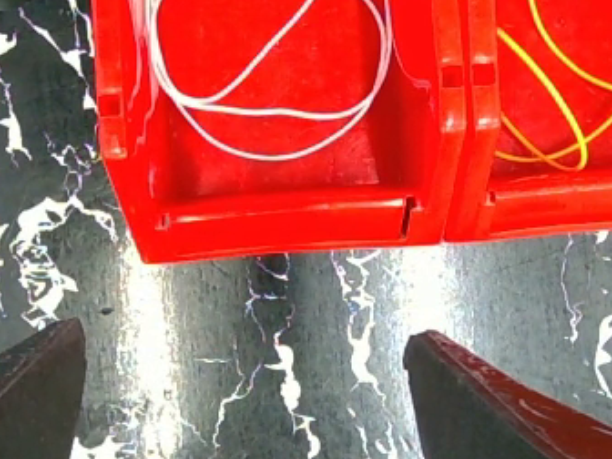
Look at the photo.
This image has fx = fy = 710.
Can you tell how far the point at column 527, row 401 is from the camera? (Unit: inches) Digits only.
4.1

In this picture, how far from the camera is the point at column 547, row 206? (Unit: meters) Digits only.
0.271

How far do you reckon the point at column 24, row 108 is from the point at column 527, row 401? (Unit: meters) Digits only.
0.268

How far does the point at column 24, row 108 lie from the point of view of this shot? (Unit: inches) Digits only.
12.1

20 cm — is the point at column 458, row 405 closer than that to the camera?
yes

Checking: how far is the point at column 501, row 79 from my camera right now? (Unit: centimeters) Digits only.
30.8

